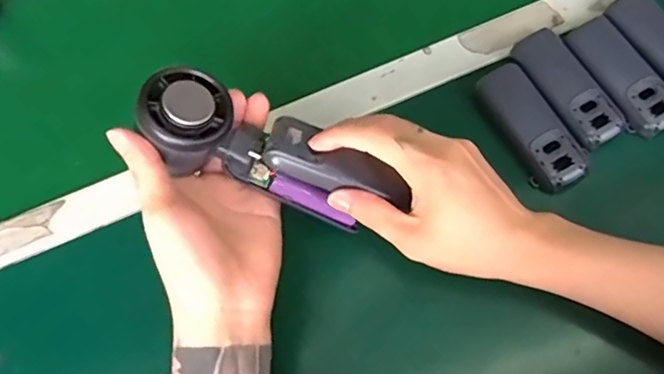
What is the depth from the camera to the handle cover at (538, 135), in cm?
43.2
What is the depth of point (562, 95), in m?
0.432
